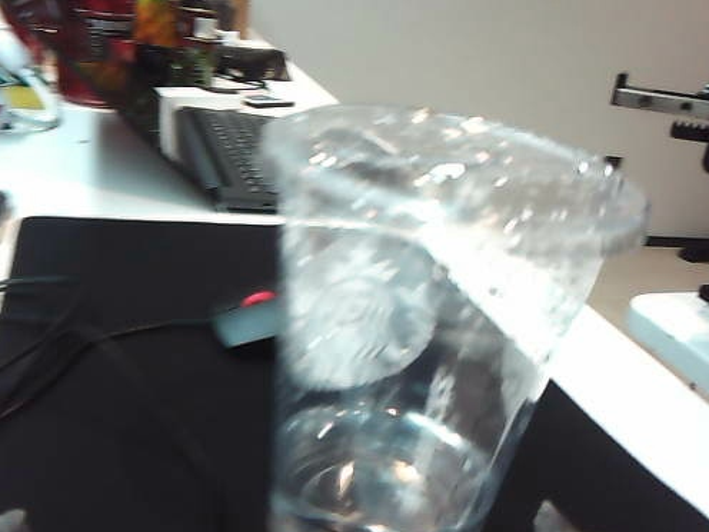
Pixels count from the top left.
From the camera, how far is point (133, 448)?
Answer:
25.1cm
How much distance separates the camera from point (35, 60)?
Answer:
68.3cm
In this image, which is closer: point (659, 272) or point (272, 383)?
Answer:
point (272, 383)
Estimate how far from the lens point (575, 361) is.
Answer:
37.8cm
Let me know whether point (593, 369) is farther from the camera than 20cm. True or false?
Answer:
true
At what distance from the camera does point (493, 62) appear?
Answer:
244.0cm
What is the true 3D distance from point (493, 62) to point (593, 369)?
Answer:
225.6cm
What is the true 3D distance from point (659, 272) to point (272, 383)?
Answer:
321.2cm
